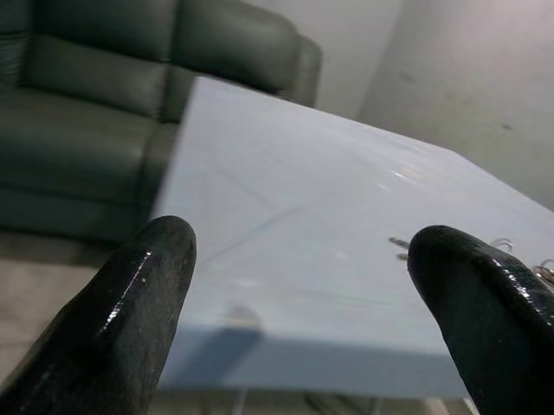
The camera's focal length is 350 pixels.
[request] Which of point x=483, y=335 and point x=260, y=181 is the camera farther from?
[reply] point x=260, y=181
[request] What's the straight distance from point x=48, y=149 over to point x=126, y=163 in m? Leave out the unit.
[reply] 0.193
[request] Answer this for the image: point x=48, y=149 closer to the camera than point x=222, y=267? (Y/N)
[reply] N
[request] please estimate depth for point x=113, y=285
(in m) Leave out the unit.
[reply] 0.065
